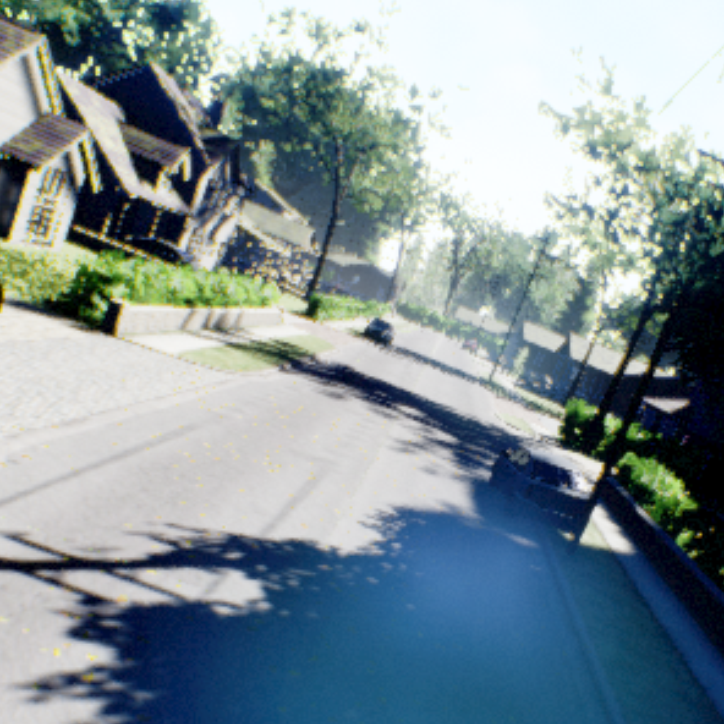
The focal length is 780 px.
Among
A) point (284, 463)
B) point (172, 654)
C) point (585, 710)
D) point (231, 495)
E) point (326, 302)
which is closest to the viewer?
point (172, 654)

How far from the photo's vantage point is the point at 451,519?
54.5 ft

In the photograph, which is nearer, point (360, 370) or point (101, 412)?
point (101, 412)

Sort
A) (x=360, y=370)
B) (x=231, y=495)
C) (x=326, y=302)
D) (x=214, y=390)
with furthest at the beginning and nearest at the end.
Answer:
(x=326, y=302) > (x=360, y=370) > (x=214, y=390) > (x=231, y=495)

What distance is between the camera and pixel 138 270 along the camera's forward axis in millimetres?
25089

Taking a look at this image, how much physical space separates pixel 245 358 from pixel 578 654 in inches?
707

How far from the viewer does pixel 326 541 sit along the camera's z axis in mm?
12488

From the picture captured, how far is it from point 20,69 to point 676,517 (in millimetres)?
28899

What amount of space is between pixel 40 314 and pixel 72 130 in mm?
15538

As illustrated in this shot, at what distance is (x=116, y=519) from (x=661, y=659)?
346 inches

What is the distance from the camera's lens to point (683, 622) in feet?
48.4

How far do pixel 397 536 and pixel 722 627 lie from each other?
22.5ft

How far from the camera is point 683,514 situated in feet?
65.0

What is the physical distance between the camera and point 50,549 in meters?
9.21

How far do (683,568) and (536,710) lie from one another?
32.5ft

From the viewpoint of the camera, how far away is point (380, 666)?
8.91 m

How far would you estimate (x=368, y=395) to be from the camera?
1196 inches

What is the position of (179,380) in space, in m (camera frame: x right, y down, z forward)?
(-4.36, 0.59, 20.34)

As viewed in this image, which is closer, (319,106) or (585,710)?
(585,710)

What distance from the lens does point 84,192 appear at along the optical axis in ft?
149

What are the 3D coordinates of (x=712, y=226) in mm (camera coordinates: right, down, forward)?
(6891, -2616, 14835)

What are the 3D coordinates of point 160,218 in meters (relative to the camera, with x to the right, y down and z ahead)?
(-12.43, -8.74, 54.04)

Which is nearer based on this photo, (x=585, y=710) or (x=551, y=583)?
(x=585, y=710)
